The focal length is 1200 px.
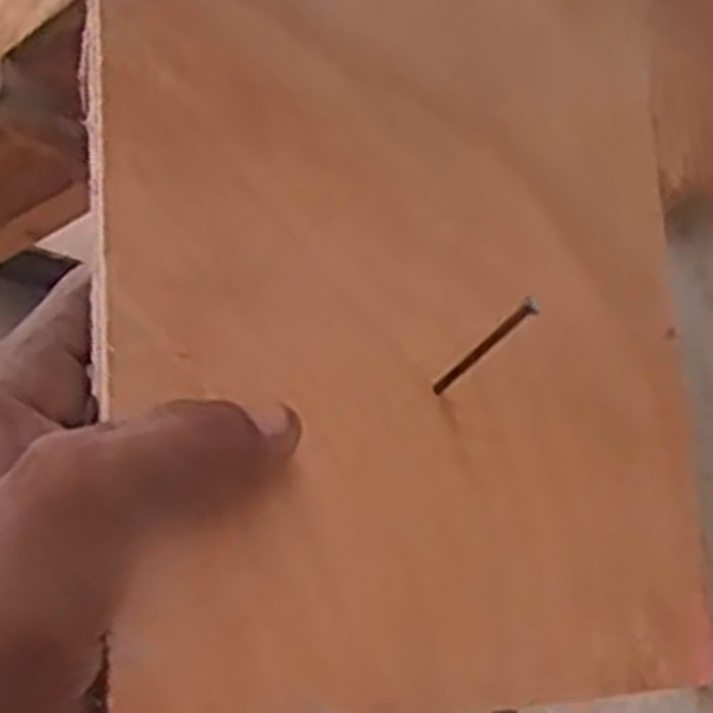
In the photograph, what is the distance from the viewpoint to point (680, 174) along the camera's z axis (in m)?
0.381

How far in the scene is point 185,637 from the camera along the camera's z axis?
0.908 ft

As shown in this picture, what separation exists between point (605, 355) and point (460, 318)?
50 mm

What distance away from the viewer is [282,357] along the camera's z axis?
30.0 centimetres

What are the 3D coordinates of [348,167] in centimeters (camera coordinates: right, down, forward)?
(-0.2, -5.0, 32.0)

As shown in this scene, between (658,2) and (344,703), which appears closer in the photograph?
(344,703)

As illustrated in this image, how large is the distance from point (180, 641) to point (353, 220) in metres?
0.117

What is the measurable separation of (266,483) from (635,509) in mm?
120

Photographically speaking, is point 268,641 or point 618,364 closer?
point 268,641

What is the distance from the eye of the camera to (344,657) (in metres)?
0.299

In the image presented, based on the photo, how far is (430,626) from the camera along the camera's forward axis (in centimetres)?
31.1

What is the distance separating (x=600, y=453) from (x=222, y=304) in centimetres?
12.2

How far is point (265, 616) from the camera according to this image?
28.9cm

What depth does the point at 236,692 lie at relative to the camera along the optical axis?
0.285m

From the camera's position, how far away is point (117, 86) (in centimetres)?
30.1

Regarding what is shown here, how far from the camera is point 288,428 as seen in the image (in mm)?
289

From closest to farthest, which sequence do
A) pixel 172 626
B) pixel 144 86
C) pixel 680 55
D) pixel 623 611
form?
pixel 172 626
pixel 144 86
pixel 623 611
pixel 680 55

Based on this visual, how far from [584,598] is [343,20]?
17.5 cm

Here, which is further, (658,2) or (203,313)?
(658,2)

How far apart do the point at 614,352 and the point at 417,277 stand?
6.8cm

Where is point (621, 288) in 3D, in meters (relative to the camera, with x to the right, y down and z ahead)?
(0.081, -0.021, 0.360)

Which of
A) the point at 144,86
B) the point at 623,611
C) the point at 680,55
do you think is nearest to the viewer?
the point at 144,86

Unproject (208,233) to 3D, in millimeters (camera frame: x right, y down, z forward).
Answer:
(-36, -30, 298)
